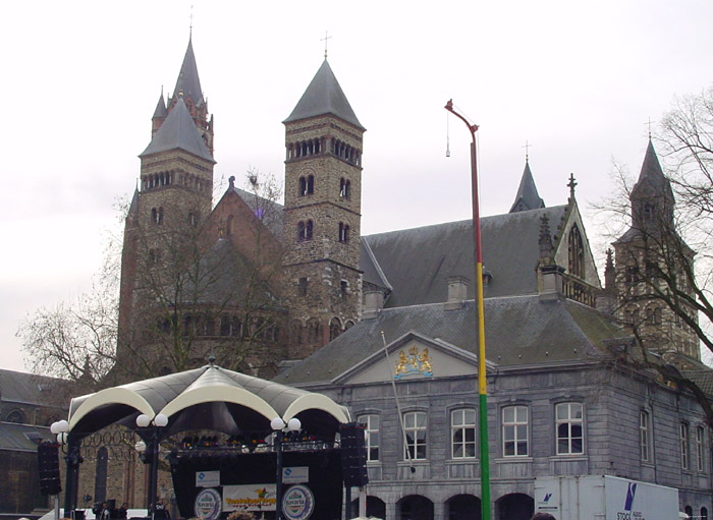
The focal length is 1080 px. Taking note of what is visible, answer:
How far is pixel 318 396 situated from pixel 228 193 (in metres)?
42.7

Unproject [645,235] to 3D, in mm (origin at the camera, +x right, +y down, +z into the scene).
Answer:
(8698, -736, 32562)

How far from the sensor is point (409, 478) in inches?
1649

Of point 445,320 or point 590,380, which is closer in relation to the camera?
point 590,380

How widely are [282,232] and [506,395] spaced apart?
2679cm

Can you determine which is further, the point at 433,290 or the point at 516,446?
the point at 433,290

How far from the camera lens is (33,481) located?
75.9m

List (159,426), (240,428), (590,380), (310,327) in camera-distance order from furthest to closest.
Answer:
1. (310,327)
2. (590,380)
3. (240,428)
4. (159,426)

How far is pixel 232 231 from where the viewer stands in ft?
218

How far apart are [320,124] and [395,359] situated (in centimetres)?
2388

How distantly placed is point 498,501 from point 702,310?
12128 mm

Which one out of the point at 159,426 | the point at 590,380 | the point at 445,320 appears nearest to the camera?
the point at 159,426

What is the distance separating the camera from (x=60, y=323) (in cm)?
4684

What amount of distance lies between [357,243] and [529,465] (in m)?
27.3

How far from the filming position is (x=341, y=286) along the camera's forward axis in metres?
62.2

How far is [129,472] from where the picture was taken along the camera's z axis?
63.8 meters

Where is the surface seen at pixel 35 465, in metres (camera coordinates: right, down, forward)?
(-22.72, 14.55, 76.44)

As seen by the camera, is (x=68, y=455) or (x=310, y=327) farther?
(x=310, y=327)

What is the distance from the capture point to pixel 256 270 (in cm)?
4806

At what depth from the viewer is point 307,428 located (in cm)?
2930

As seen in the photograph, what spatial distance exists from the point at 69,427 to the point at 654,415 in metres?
25.0

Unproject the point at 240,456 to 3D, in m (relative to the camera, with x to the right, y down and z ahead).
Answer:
(-3.05, 5.18, 28.50)

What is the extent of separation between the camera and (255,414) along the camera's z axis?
28.7 m
